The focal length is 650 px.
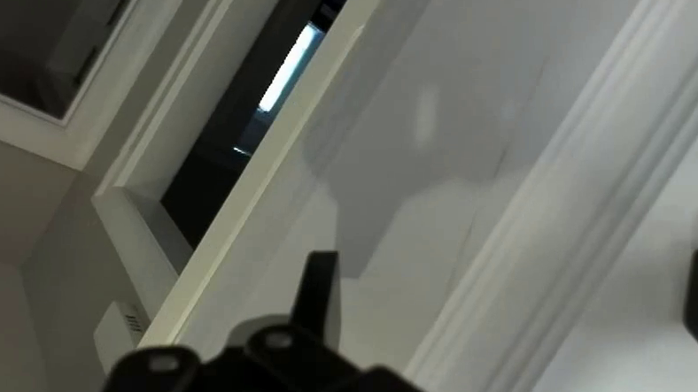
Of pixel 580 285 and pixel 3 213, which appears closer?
pixel 580 285

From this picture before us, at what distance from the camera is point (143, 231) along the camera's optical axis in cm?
155.9

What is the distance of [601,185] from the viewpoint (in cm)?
15.2

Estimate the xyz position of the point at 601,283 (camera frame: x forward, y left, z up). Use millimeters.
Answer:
(153, -61, -21)

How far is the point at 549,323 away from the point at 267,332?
0.074 m

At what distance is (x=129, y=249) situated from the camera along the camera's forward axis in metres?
1.566

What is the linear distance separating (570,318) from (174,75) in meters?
1.480

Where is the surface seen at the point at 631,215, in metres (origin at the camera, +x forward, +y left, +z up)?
(0.151, -0.067, -0.005)

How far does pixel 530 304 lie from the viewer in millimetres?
156

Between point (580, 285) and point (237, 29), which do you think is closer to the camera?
point (580, 285)

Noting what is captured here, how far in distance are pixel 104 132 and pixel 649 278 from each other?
1729 millimetres

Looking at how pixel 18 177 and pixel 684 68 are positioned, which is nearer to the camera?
pixel 684 68

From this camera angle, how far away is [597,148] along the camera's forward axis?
0.497 ft

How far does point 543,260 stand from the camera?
0.155 metres

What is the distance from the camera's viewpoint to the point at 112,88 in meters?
1.670

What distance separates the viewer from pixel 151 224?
1589 mm

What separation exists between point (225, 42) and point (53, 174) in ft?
2.066

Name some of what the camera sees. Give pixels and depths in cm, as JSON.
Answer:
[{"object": "door", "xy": [616, 158], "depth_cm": 15.1}]
